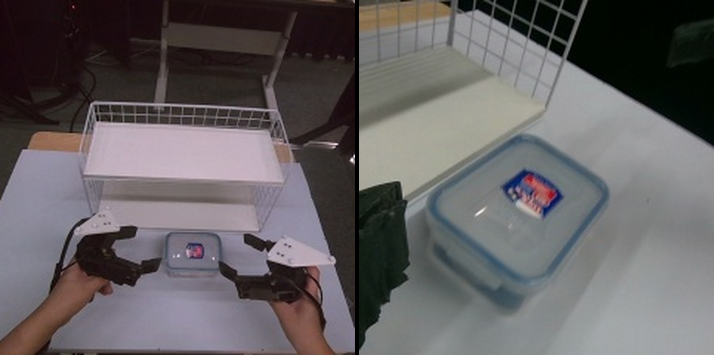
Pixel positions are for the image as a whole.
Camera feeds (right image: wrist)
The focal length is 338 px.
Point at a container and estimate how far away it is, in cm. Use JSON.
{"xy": [517, 213], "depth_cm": 21.8}
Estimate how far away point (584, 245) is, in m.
0.285
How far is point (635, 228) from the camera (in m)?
0.318
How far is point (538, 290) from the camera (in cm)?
19.3
